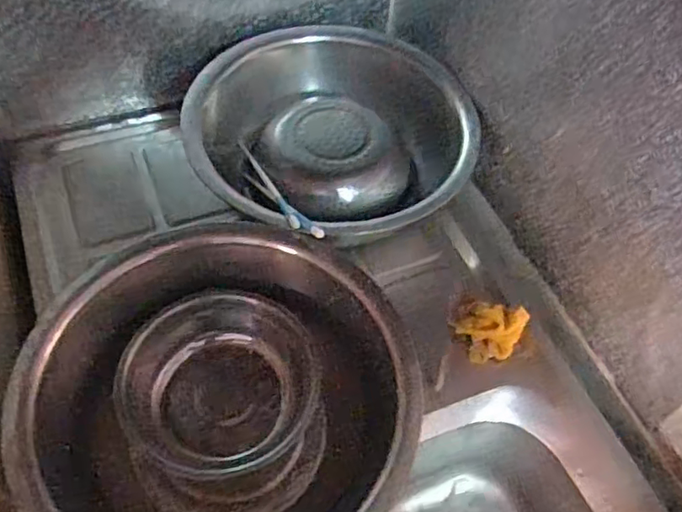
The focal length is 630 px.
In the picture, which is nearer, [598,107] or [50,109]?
[598,107]

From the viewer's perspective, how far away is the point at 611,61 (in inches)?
21.70

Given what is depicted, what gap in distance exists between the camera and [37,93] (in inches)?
30.93

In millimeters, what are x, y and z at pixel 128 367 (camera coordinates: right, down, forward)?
(-201, 105, 590)

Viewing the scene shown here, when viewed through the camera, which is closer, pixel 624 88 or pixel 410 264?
pixel 624 88

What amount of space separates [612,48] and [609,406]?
1.252 ft

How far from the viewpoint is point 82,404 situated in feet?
1.82

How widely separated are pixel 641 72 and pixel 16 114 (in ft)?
2.36

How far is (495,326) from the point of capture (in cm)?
65.9

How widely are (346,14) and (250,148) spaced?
25.2 centimetres

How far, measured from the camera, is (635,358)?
2.047ft

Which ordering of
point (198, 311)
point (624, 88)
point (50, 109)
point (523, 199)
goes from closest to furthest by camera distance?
point (624, 88)
point (198, 311)
point (523, 199)
point (50, 109)

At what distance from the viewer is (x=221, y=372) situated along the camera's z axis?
2.066 ft

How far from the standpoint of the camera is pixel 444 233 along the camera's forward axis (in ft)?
2.52

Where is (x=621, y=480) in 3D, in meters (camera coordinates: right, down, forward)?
(0.271, 0.216, 0.603)

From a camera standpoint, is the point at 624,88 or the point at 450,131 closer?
the point at 624,88

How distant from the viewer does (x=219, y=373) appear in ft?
2.06

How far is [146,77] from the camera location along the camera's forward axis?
0.84m

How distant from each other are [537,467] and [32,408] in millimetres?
547

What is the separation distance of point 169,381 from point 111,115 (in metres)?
0.44

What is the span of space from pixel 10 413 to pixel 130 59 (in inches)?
19.17

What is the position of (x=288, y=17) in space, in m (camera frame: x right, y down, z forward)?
(-0.070, -0.319, 0.840)

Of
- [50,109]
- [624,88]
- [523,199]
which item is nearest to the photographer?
[624,88]
